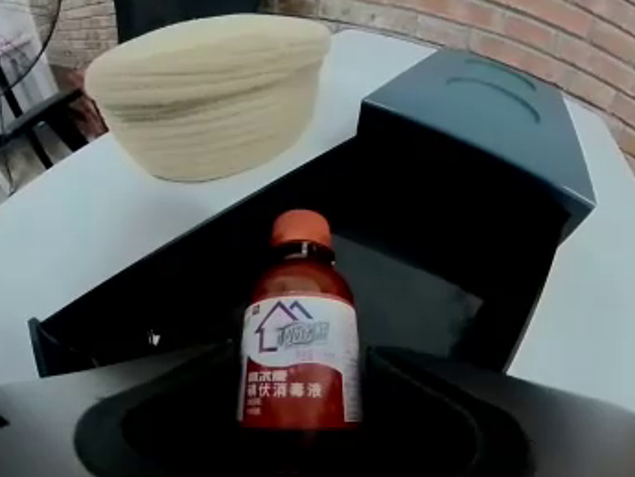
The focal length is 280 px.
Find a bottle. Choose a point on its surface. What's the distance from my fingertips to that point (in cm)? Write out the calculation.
Where the fingertips would meet: pixel (282, 346), depth ≈ 10.7 cm
Bottle: pixel (300, 339), depth ≈ 9.2 cm
Forward = object depth - fingertip depth = 9.2 - 10.7 = -1.5 cm
Right of the fingertips ≈ 0.7 cm
Down from the fingertips ≈ -1.0 cm
Distance = sqrt(forward^2 + right^2 + down^2) = sqrt((-1.5)^2 + 0.7^2 + (-1.0)^2) = 1.9 cm
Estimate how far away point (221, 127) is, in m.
0.189
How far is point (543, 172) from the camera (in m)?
0.130
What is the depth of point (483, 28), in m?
0.473
